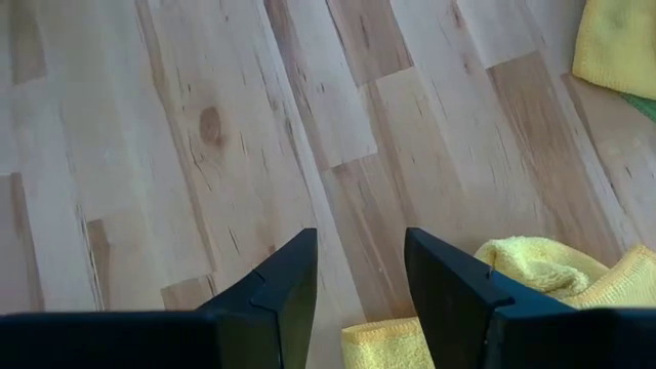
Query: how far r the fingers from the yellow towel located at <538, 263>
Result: 5.2 inches
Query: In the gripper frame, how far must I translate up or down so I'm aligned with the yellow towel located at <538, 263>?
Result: 2.0 inches down
